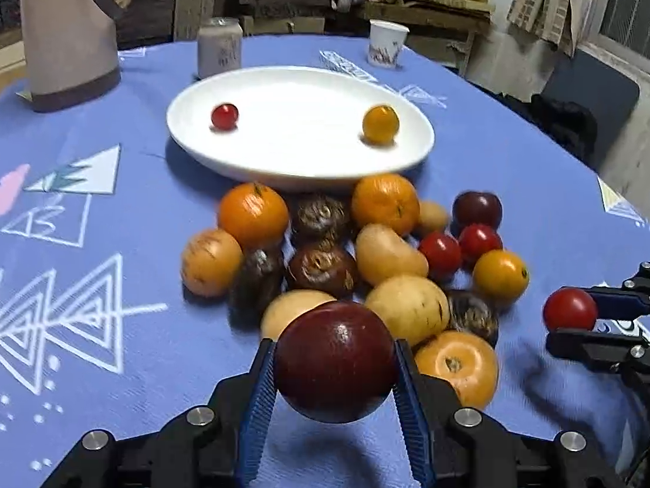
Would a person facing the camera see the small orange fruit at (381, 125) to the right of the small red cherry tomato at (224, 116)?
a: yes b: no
b
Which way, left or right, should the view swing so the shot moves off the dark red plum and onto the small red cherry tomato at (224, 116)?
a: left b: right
a
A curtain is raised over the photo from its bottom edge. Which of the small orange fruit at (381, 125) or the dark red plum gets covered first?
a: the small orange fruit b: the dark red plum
b
